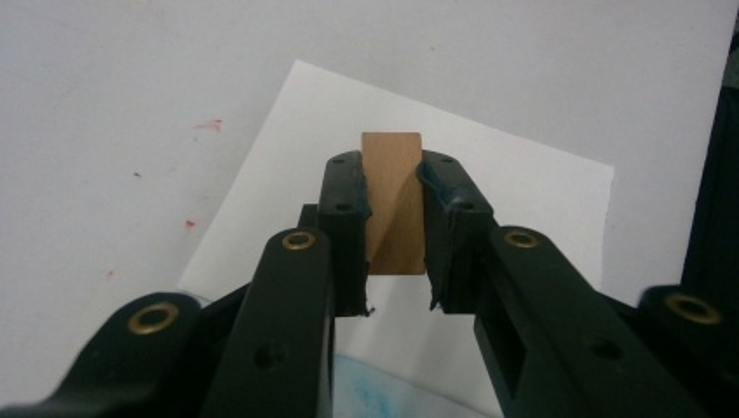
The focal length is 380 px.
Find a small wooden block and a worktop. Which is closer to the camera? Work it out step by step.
Small wooden block: pixel (394, 187), depth: about 10.6 cm
Worktop: pixel (131, 79), depth: about 16.7 cm
Comparison: 10.6 < 16.7
Closer to the camera: small wooden block
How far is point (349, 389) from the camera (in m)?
0.133
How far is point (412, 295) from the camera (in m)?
0.142
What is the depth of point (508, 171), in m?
0.155
